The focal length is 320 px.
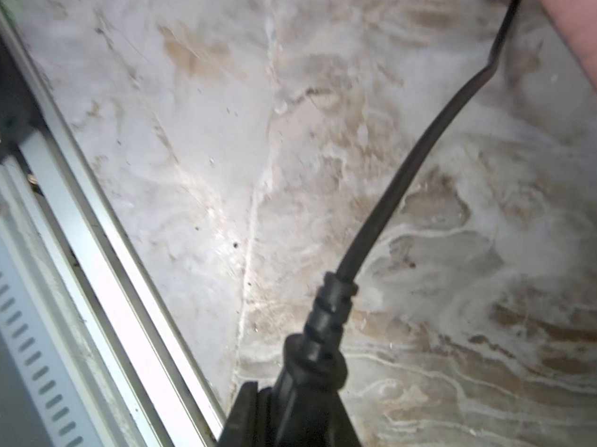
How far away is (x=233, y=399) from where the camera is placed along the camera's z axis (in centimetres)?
20.9

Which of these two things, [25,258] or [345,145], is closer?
[345,145]

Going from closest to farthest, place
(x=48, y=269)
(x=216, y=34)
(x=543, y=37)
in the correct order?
(x=543, y=37) → (x=216, y=34) → (x=48, y=269)

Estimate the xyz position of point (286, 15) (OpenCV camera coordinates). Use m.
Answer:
(-0.008, -0.124, 0.199)

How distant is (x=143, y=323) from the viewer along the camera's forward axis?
8.70 inches

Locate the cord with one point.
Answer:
(406,168)

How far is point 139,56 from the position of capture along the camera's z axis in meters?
0.217

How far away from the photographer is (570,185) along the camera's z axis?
6.88 inches

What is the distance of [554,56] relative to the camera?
17.5cm

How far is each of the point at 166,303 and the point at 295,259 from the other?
0.096 m

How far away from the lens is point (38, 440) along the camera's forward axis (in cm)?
23.2

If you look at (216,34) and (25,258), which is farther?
(25,258)

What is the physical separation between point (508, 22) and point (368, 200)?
0.388 feet

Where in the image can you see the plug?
(302, 401)

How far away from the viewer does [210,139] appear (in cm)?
20.9

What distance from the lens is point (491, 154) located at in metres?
0.181

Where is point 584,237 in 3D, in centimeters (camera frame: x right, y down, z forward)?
(15.1, 0.7, 17.4)

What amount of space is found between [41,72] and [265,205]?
200mm

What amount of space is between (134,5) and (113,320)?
8.24 inches
